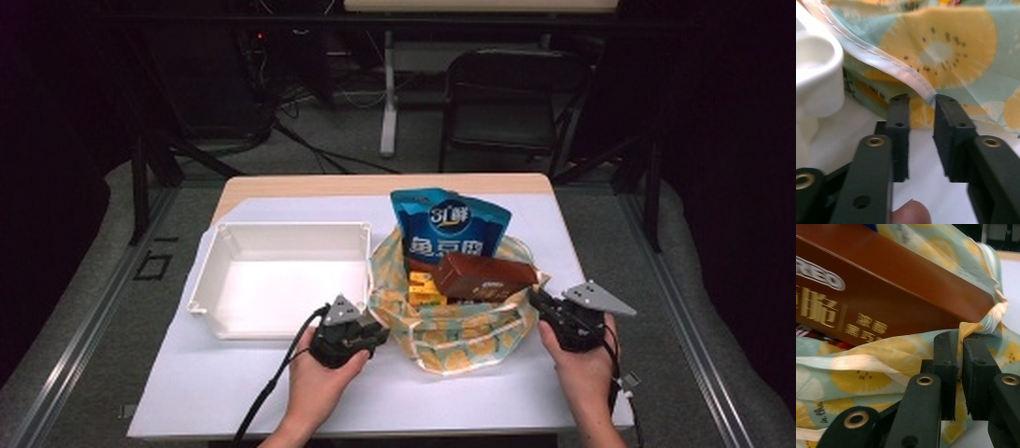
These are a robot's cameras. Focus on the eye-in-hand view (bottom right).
Looking through the camera, the Oreo box at (862, 293) is about one hundred eleven millimetres away.
Looking through the camera, point (815, 268) is about one hundred twelve millimetres away.
Looking through the camera, point (973, 280) is about one hundred sixty-two millimetres away.
Looking through the camera, point (866, 363) is about one hundred two millimetres away.
Looking through the camera, point (985, 239) is about one thousand four hundred eighty-nine millimetres away.
Looking through the camera, point (960, 236) is about one hundred sixty-five millimetres away.
From the viewpoint of this photo, point (814, 381) is one hundred thirty-five millimetres away.
The vector from the Oreo box at (862, 293) to point (973, 280) has a length of ninety-five millimetres.
